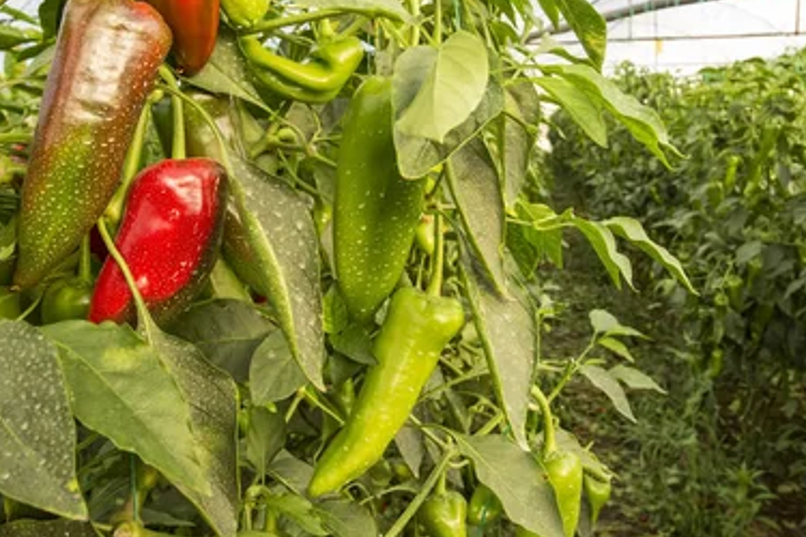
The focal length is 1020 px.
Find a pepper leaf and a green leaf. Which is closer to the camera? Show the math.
Pepper leaf: pixel (5, 409), depth ≈ 37.5 cm
Green leaf: pixel (278, 256), depth ≈ 47.2 cm
Depths: 37.5 < 47.2
Answer: pepper leaf
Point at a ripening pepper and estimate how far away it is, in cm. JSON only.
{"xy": [84, 125], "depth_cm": 43.8}
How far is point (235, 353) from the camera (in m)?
0.56
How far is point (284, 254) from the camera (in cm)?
47.5
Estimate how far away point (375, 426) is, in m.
0.57
